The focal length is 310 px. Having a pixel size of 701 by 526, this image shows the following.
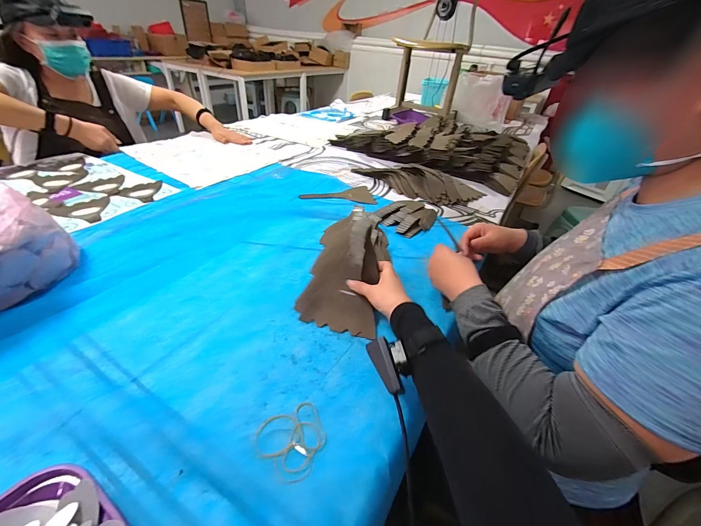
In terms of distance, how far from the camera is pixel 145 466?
330 mm

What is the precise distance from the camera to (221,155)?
1051mm

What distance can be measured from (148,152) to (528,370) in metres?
1.237

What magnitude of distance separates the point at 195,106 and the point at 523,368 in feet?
4.637

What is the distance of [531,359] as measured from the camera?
397 millimetres

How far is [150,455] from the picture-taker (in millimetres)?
336

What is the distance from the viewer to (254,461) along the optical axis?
33.7 cm

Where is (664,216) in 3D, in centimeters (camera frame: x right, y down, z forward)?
(37.2, -5.6, 36.3)

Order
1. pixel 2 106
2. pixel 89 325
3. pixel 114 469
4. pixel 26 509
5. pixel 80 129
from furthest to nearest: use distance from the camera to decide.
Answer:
1. pixel 80 129
2. pixel 2 106
3. pixel 89 325
4. pixel 114 469
5. pixel 26 509

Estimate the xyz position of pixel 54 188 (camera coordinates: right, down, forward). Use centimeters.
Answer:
(-78.0, -19.5, 80.3)

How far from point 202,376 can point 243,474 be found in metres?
0.144

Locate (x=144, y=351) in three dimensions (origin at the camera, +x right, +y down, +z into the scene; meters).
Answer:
(-0.297, 0.127, 0.439)

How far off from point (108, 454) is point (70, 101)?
118.6 centimetres

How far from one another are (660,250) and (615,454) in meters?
0.216

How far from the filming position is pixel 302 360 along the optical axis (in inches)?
17.63

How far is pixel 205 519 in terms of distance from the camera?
29.8 centimetres

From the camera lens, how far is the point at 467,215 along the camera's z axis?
0.826m

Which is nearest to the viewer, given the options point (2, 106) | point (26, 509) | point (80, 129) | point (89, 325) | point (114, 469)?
point (26, 509)

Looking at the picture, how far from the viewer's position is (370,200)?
2.802 ft

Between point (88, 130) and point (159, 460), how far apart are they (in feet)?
3.482

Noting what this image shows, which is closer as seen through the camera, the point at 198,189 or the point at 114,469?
the point at 114,469

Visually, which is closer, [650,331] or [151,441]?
[650,331]

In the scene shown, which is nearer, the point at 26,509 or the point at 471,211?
the point at 26,509
